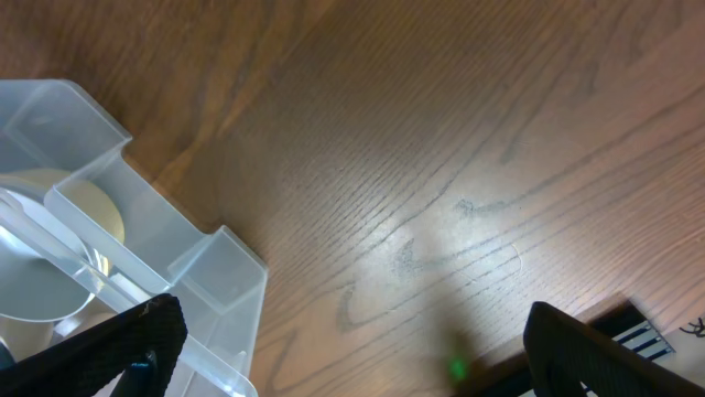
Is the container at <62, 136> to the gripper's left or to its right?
left
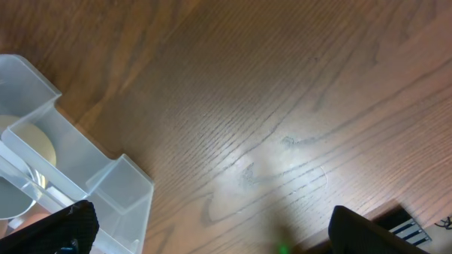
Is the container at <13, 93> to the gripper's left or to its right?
left
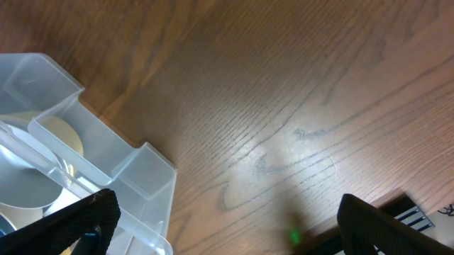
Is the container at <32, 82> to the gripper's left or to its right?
left
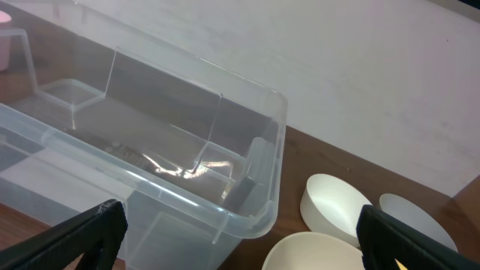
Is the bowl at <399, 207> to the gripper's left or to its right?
right
